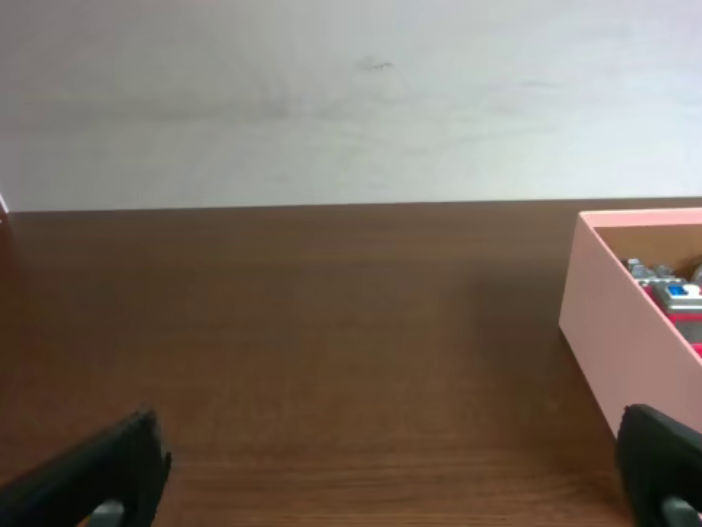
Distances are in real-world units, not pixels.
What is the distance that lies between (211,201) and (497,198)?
0.383m

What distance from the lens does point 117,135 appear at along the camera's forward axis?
0.630 m

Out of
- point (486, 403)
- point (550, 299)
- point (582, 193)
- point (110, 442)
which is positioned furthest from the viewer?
point (582, 193)

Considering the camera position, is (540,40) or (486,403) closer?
(486,403)

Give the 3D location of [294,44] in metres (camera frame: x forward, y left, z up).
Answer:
(0.549, 0.063, 0.250)

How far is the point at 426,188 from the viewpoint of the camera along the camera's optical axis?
0.614 meters

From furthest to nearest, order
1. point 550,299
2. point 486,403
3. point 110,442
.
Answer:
point 550,299 > point 486,403 > point 110,442

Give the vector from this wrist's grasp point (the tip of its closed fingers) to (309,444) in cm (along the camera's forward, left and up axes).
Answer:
(20.6, 3.4, -7.9)

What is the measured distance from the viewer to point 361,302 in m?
0.431

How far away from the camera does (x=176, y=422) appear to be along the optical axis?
0.329 metres

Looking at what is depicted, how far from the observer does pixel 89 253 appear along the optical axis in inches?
22.23

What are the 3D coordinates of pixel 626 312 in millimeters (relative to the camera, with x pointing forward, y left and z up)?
(251, -155, -28)

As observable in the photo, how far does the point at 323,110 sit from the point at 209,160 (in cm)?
16.5

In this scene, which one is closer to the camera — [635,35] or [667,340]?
[667,340]

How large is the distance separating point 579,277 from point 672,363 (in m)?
0.130

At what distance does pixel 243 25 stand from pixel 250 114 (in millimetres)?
99

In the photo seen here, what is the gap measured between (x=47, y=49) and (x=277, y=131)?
27.7 cm

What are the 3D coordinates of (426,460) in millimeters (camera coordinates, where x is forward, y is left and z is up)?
(280, -45, -118)

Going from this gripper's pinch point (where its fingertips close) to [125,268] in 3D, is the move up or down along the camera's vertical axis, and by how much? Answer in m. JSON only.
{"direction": "up", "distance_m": 0.029}

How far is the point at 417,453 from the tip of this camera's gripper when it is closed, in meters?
0.210

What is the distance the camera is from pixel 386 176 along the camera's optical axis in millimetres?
613

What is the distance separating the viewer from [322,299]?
1.444 ft

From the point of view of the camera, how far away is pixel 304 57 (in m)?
0.555

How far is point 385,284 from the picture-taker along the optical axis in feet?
1.484

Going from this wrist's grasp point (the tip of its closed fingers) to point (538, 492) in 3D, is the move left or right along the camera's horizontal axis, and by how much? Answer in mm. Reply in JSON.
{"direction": "right", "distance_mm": 96}

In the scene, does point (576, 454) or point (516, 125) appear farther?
point (516, 125)

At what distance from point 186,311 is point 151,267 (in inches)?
4.25
